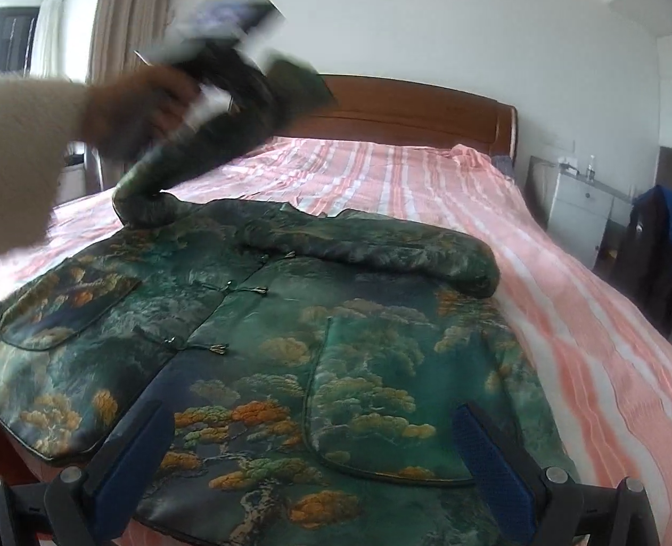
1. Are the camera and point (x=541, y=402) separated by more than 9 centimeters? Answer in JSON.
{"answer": true}
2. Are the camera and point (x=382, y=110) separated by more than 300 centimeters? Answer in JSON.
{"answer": false}
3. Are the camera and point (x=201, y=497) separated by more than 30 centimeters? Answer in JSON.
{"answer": false}
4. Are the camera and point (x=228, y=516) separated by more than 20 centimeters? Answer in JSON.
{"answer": false}
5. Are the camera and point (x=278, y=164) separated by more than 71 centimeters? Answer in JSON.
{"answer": true}
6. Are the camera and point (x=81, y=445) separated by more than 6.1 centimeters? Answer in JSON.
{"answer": true}
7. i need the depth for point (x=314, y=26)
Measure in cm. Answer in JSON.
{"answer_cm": 172.5}
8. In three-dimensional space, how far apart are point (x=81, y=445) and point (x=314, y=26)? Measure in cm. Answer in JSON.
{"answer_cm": 236.8}
